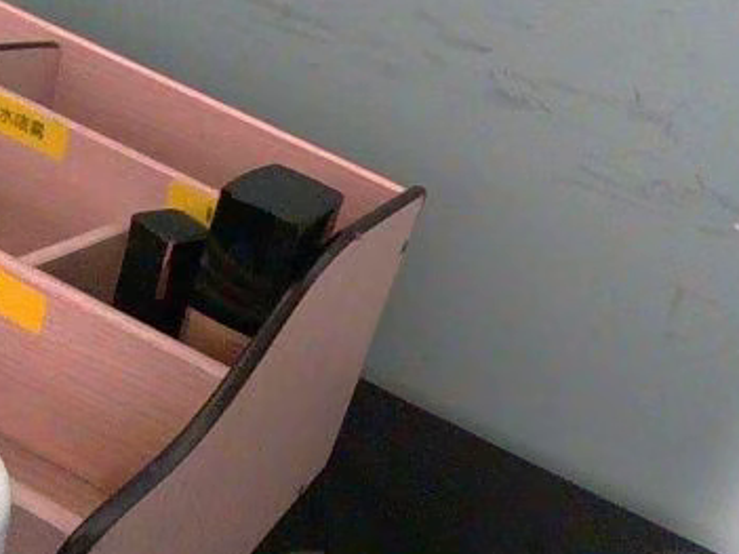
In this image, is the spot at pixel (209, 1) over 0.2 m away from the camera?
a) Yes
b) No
a) Yes
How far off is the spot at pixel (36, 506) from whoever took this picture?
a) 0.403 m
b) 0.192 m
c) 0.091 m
b) 0.192 m
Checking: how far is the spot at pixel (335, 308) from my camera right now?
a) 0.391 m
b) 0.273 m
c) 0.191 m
b) 0.273 m
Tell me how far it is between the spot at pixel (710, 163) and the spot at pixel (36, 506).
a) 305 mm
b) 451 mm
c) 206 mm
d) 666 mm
a) 305 mm
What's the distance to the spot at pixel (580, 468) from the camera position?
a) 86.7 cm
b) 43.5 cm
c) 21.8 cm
b) 43.5 cm
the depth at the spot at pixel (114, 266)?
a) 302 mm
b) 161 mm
a) 302 mm
